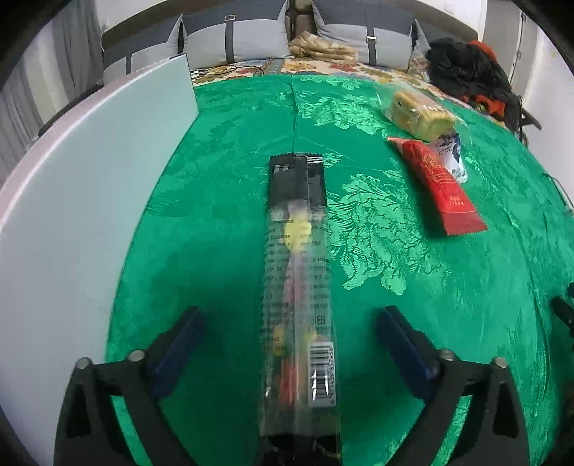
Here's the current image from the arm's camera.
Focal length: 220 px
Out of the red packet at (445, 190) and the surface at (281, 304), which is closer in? the surface at (281, 304)
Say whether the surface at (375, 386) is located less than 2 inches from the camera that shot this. no
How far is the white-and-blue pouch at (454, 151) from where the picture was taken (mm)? 150 millimetres
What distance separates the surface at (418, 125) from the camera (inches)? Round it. 8 inches
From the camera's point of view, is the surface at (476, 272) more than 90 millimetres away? yes
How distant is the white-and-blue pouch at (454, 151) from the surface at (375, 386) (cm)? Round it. 20 centimetres
